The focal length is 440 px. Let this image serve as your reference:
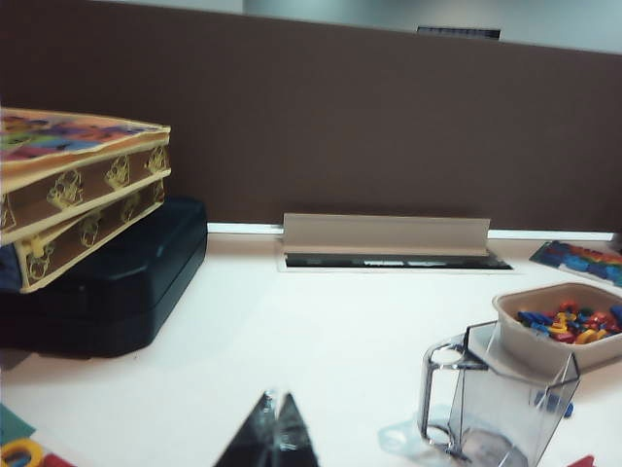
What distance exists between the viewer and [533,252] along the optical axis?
0.804 m

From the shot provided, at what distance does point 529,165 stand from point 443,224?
0.190 meters

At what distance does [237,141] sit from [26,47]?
1.026 feet

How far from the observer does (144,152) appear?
50.1cm

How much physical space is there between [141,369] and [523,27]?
15.101 feet

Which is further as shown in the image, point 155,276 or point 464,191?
point 464,191

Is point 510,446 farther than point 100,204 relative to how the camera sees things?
No

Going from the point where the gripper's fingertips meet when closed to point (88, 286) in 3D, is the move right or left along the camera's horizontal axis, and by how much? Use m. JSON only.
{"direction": "left", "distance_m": 0.201}

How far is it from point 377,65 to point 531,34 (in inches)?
159.46

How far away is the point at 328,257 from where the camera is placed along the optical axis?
712mm

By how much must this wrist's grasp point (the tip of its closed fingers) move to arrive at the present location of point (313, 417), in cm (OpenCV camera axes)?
(0.4, 12.1, 29.0)

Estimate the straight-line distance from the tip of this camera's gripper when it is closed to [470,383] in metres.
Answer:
0.261

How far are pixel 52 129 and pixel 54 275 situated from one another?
179mm

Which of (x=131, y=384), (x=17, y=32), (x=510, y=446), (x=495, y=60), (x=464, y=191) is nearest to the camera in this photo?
(x=510, y=446)

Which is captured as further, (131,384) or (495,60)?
(495,60)

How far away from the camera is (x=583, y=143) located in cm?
79.2

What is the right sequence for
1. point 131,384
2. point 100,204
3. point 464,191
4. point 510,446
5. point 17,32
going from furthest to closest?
1. point 464,191
2. point 17,32
3. point 100,204
4. point 131,384
5. point 510,446

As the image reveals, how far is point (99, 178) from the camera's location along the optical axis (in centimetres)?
43.5

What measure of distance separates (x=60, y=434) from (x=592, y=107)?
87.9cm

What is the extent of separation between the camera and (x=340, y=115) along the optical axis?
71.1 centimetres

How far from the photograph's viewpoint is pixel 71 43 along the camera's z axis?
62.1 cm

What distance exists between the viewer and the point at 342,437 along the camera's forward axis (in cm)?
36.7

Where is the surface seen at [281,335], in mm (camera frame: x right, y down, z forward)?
(-43, 113, 496)

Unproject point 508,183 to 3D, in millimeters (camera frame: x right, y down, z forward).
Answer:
(343, -93, 801)

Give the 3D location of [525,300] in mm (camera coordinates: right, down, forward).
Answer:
(251, 80, 540)

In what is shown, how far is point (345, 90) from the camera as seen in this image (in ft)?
2.288

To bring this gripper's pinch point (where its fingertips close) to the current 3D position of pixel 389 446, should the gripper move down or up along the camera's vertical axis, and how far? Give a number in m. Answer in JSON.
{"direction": "down", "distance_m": 0.135}
